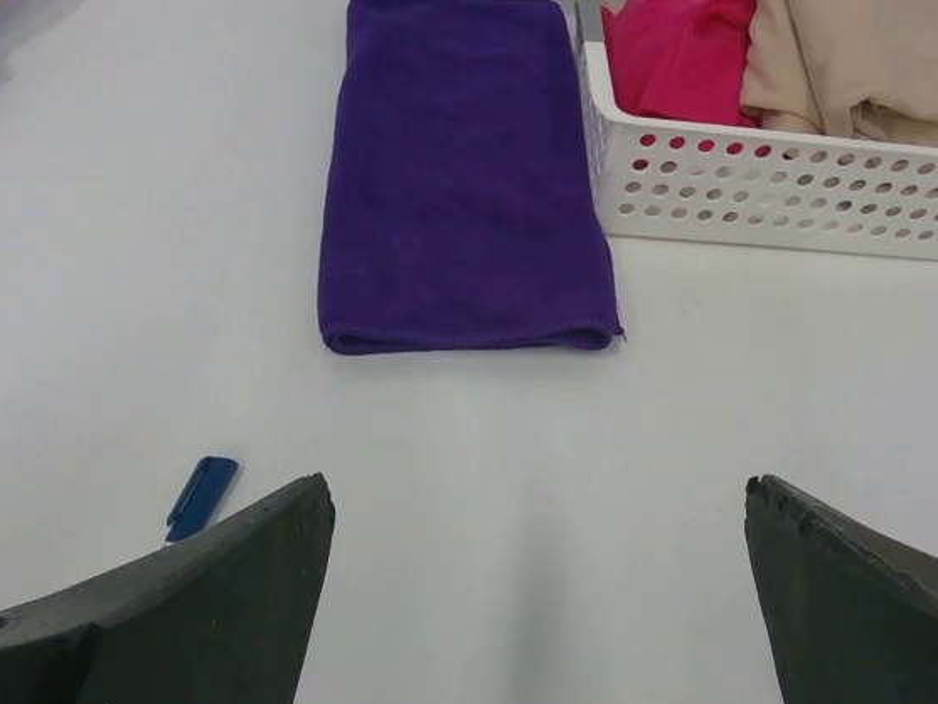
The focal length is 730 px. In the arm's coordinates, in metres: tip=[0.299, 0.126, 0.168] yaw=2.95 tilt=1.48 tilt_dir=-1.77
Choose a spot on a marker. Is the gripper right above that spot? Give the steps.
Marker: at (213, 475)
Where the gripper would land: (492, 677)
Offset right in the picture ≈ -0.120 m
Offset up in the picture ≈ 0.074 m
Picture right, in the arm's axes = (cos(yaw), sin(yaw)) = (cos(2.95), sin(2.95)) = (-0.982, 0.190)
Picture up, in the arm's axes = (-sin(yaw), cos(yaw)) = (-0.190, -0.982)
Move = offset right × picture right + offset up × picture up = -0.120 × (-0.982, 0.190) + 0.074 × (-0.190, -0.982) = (0.104, -0.095) m
Goal = tip + move = (0.299, 0.126) + (0.104, -0.095) = (0.403, 0.031) m
Length of the move = √(0.104² + (-0.095)²) = 0.141 m
Lined up (within 0.02 m)? 0.141 ≥ 0.02, so no
